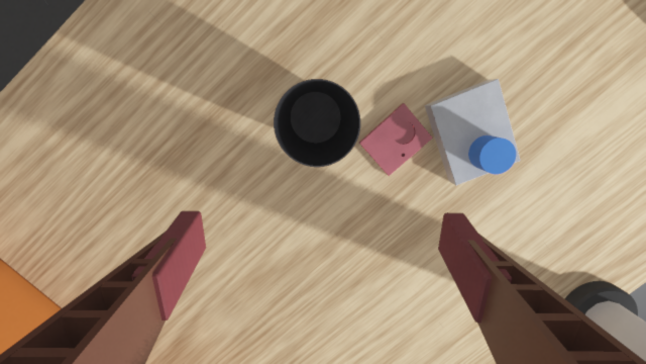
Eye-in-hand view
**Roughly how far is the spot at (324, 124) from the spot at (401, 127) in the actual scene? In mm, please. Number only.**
86

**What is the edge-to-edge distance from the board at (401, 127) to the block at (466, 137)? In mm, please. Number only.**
4

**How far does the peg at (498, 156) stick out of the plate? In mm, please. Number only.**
27

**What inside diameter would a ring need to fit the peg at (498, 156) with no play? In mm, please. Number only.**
38

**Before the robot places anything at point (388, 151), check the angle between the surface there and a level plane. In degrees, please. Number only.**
0

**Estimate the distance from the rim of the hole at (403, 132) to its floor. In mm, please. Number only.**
4

